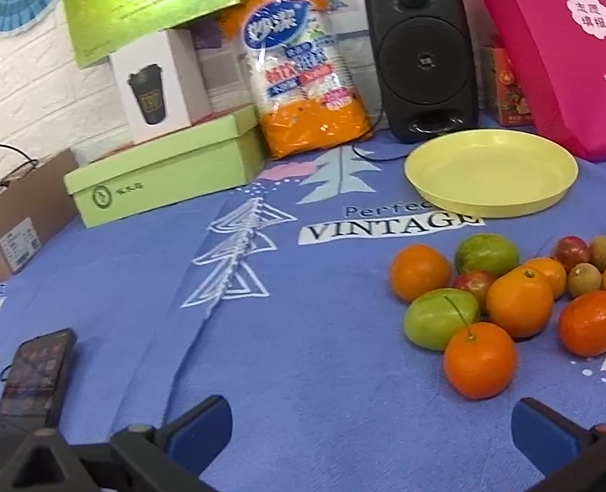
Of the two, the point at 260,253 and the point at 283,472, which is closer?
the point at 283,472

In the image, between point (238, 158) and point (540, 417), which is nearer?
point (540, 417)

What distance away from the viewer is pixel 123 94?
22.91 inches

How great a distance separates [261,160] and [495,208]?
35.5cm

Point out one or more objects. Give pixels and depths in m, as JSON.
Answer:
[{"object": "phone", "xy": [33, 384], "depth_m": 0.308}, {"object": "blue tablecloth", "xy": [296, 331], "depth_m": 0.308}, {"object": "yellow plate", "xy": [490, 180], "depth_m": 0.434}]

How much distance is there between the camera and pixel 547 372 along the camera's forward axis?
8.35 inches

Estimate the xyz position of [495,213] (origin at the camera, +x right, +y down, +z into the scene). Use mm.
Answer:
(171, -32, 369)

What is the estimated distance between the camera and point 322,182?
53.0 cm

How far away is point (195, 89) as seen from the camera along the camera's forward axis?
0.625 meters

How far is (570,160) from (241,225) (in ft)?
1.192

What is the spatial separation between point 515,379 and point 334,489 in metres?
0.117

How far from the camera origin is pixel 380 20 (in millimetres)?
503

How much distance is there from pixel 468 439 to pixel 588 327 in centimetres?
9.3

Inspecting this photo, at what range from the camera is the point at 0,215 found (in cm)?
55.5

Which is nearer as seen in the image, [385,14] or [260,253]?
[260,253]

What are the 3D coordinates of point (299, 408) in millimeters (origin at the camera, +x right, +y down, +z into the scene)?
(-3, 94, 246)

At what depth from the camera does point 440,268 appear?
29.9 cm

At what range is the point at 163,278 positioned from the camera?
42.3 cm
